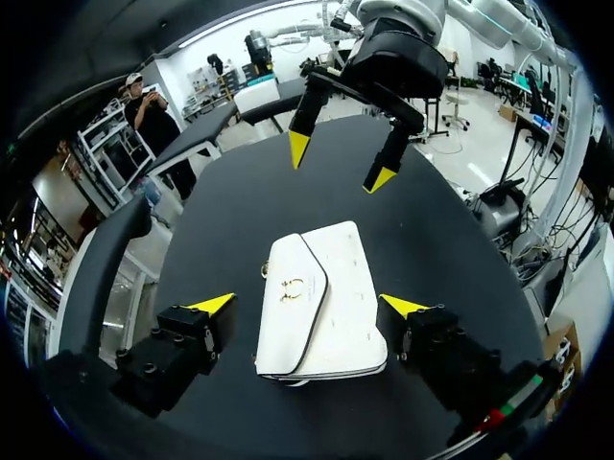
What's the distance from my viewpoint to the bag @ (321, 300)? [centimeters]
20.0cm.

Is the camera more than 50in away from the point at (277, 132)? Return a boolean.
True

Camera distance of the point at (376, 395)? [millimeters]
173mm.

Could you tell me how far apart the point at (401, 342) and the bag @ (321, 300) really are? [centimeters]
13.2cm.

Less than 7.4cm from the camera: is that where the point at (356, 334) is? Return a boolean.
False

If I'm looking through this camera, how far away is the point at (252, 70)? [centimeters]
362.2cm.

